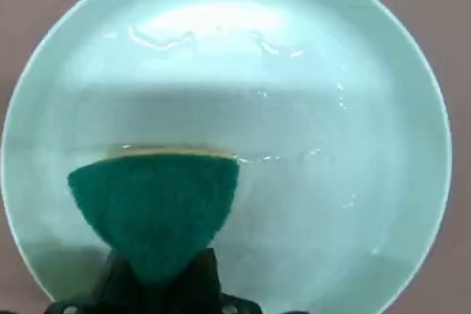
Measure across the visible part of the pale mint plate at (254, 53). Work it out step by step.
Real size ≈ 17.6 cm
Edge pixels: (10, 104), (450, 162)
Apparent size = √((450 − 10)² + (162 − 104)²) = 444 px
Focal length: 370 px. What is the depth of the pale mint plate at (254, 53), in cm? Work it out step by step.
Depth = focal length × real size ÷ apparent size = 370 × 17.6 ÷ 444 = 14.7 cm
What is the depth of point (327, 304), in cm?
17.2
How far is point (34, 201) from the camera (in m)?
0.16
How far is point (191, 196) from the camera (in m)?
0.13
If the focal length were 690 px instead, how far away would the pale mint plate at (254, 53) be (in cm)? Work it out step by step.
Depth = focal length × real size ÷ apparent size = 690 × 17.6 ÷ 444 = 27.4 cm
